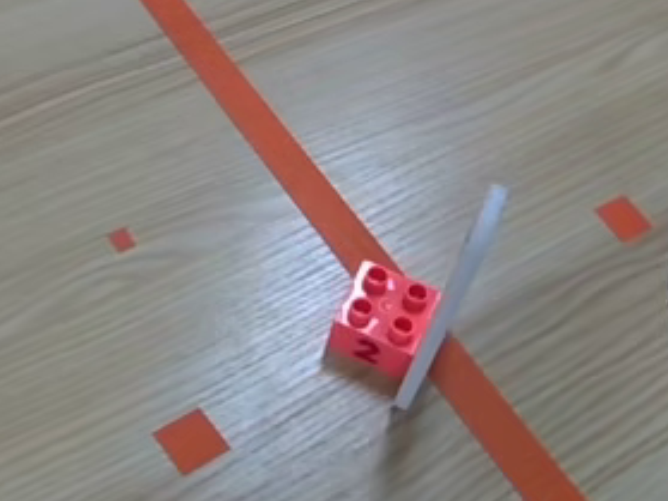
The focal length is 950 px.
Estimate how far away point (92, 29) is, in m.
0.46
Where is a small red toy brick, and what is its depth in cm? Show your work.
Pixel: (384, 317)
Edge pixels: (364, 360), (401, 277)
Apparent span = √((401 − 364)² + (360 − 277)²) = 91 px
Real span ≈ 3.4 cm
Distance from the camera = focal length × real span ÷ apparent span = 950 × 3.4 ÷ 91 = 35.5 cm
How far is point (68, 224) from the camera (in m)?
0.39
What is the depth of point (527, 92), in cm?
45.6
